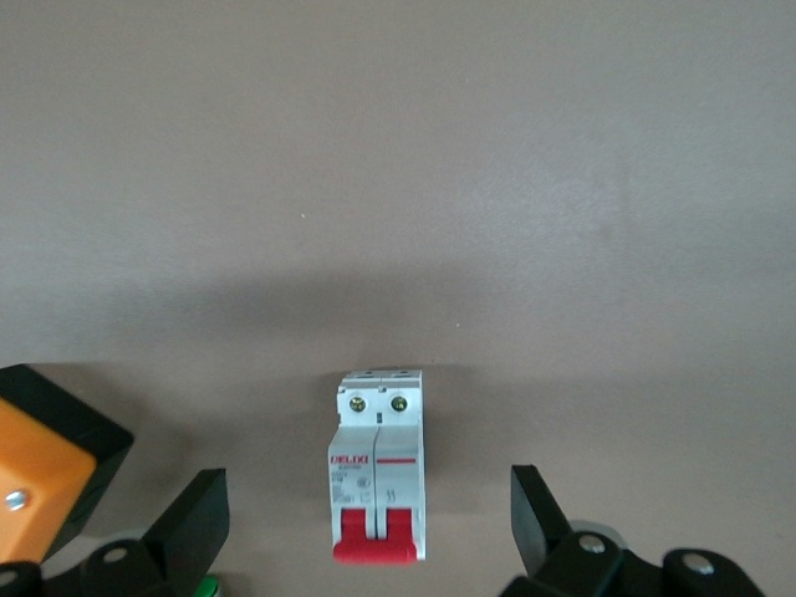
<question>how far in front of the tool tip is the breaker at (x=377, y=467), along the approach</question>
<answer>2 centimetres</answer>
